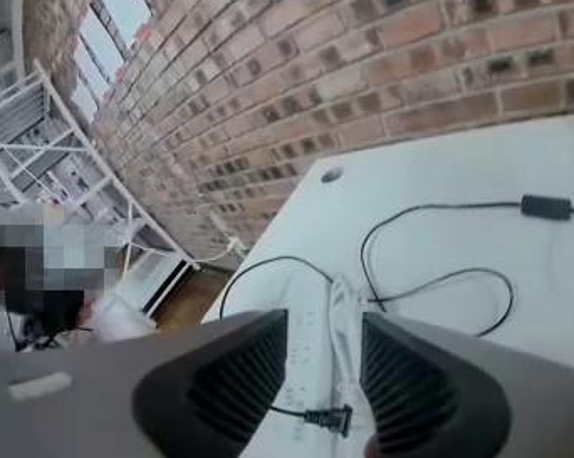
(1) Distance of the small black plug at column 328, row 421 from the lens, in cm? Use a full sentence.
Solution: The distance from the camera to the small black plug at column 328, row 421 is 19.6 centimetres.
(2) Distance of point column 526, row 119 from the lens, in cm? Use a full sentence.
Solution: The distance from the camera to point column 526, row 119 is 31.6 centimetres.
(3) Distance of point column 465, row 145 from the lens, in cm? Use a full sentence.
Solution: The distance from the camera to point column 465, row 145 is 37.5 centimetres.
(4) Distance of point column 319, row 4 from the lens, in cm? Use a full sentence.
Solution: The distance from the camera to point column 319, row 4 is 36.2 centimetres.
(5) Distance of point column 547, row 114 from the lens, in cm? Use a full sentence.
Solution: The distance from the camera to point column 547, row 114 is 28.4 centimetres.
